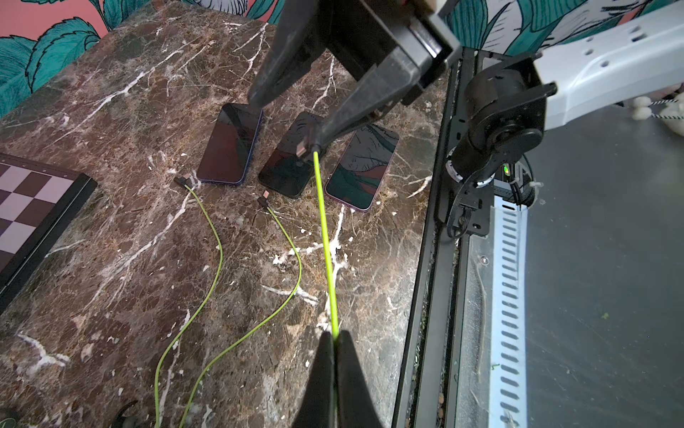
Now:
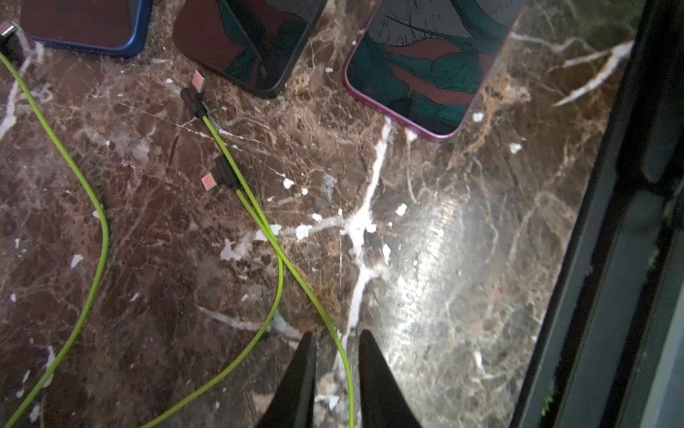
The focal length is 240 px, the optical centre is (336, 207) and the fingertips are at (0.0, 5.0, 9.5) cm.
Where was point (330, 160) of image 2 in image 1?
[320, 221]
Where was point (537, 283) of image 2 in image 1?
[410, 265]
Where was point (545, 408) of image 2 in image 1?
[421, 327]
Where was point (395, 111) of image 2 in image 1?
[346, 202]
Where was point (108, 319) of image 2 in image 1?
[218, 294]
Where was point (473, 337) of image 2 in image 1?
[386, 291]
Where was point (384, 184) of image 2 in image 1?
[343, 229]
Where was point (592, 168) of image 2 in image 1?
[425, 219]
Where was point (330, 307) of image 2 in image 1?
[322, 281]
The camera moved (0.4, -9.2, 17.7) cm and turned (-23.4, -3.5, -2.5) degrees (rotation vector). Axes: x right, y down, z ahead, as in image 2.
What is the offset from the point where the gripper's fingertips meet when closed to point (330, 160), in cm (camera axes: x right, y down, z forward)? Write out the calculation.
Same point in image 1: (320, 221)
Lens distortion: small, but non-square pixels can throw off triangulation
Estimated depth ≈ 13.8 cm
Right of the camera ≈ -0.4 cm
Down from the camera ≈ -2.5 cm
Offset = (right, down, depth) - fingertips = (-0.4, -2.5, 13.8) - (0.0, 5.0, 9.5) = (-0.4, -7.5, 4.3) cm
Between the fingers? no
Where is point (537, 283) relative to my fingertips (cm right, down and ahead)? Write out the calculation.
Same point in image 1: (410, 265)
Lens distortion: small
With the camera's turn undone = (410, 265) rotated by (23.4, 3.5, 2.5) degrees = (425, 169)
Disparity in y = 169 - 283 = -114 px
Pixels from centre = 169 - 207 = -38 px
Depth = (focal length * move down - pixels from centre * move ahead) / disparity = (240 * (-9.2) - (-38) * 17.7) / (-114) = (-2208 - (-672.6)) / (-114) = -1535.4 / (-114) = 13.5 cm
Right of the camera ≈ 11.3 cm
Down from the camera ≈ 4.0 cm
Offset = (right, down, depth) - fingertips = (11.3, 4.0, 13.5) - (0.0, 5.0, 9.5) = (11.3, -1.0, 4.0) cm
Between the fingers? no
